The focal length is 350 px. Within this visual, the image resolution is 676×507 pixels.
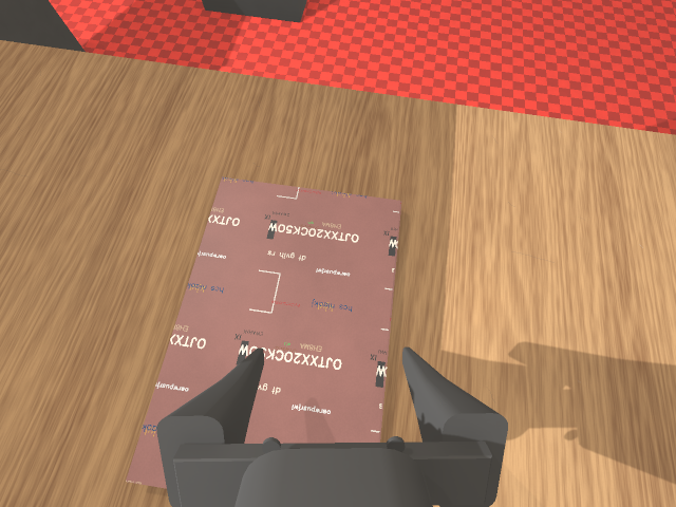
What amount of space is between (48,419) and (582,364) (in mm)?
298

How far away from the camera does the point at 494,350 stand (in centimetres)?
20.7

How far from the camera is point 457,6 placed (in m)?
1.723

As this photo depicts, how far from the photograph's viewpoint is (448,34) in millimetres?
1650

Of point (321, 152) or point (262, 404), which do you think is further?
point (321, 152)

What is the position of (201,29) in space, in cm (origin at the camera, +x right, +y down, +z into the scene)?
(-63.4, -104.1, 164.6)

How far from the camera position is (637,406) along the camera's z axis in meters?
0.196

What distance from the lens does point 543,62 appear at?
1.588 meters

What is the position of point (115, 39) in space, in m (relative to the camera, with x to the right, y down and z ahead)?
(-1.011, -0.973, 1.614)

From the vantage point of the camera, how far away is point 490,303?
21.7 centimetres

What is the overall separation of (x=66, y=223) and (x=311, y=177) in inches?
6.49

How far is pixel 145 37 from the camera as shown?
63.81 inches

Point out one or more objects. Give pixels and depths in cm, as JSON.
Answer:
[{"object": "book", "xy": [288, 305], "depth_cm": 20.4}]

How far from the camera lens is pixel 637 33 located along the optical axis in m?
1.667

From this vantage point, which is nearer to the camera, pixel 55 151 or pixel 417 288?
pixel 417 288

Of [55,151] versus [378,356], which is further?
[55,151]

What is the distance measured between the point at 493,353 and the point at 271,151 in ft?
0.650

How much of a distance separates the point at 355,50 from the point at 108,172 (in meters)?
1.625
